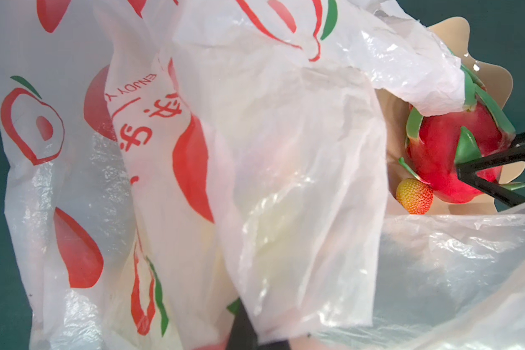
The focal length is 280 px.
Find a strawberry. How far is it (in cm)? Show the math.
Location: (414, 194)
Opposite edges: (397, 186), (430, 205)
Size in pixels = √((430 - 397)² + (205 - 186)²) = 38 px
Actual size ≈ 4.1 cm
Depth = focal length × actual size / size in pixels = 280 × 4.1 / 38 = 30.2 cm
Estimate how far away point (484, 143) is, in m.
0.28
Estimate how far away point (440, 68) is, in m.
0.24
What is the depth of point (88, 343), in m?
0.21
